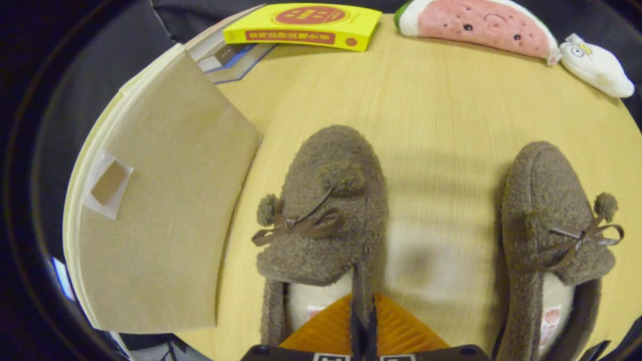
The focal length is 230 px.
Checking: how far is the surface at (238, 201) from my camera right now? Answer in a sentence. In this image, the depth of the surface at (238, 201) is roughly 9.0 inches.
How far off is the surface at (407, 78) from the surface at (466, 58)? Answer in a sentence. From the surface at (466, 58) to the surface at (407, 78) it is 5.3 inches.
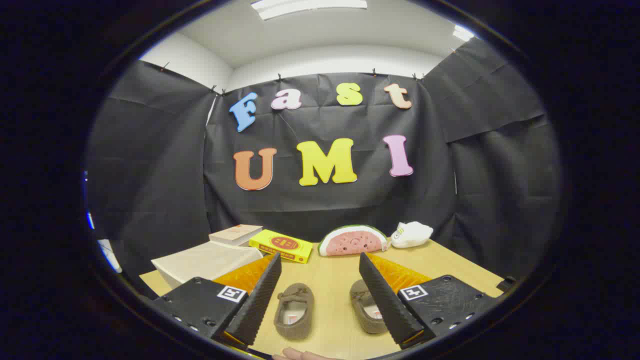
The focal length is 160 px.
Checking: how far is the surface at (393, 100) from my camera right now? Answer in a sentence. In this image, the depth of the surface at (393, 100) is roughly 38.2 inches.
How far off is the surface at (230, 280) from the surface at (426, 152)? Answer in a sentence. From the surface at (426, 152) to the surface at (230, 280) it is 45.7 inches.
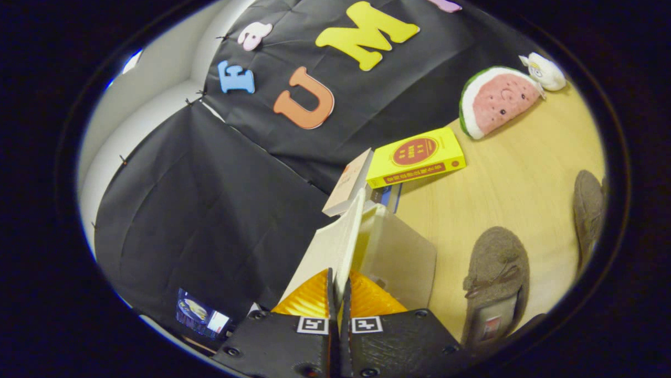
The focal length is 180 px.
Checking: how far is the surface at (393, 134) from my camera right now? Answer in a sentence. In this image, the depth of the surface at (393, 134) is roughly 28.4 inches.
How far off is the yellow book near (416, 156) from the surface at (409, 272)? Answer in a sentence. From the surface at (409, 272) to the yellow book near (416, 156) it is 13.4 inches.
